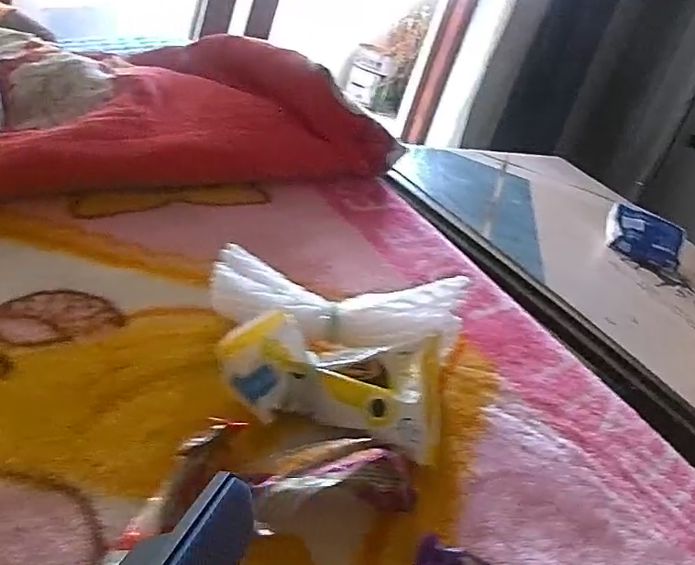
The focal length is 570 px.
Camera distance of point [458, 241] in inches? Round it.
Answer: Looks like 35 inches.
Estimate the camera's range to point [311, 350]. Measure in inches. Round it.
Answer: It's about 10 inches away.
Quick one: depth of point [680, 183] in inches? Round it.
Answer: Roughly 86 inches.
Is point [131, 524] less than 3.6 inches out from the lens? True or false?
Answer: false
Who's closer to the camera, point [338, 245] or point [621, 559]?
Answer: Point [621, 559] sits closer.
